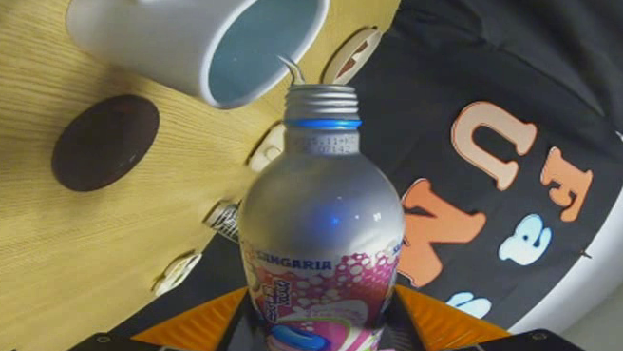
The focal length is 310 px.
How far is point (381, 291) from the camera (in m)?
0.11
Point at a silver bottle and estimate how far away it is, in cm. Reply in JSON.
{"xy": [321, 235], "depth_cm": 9.8}
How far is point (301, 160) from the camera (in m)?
0.11
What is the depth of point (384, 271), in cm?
11.0
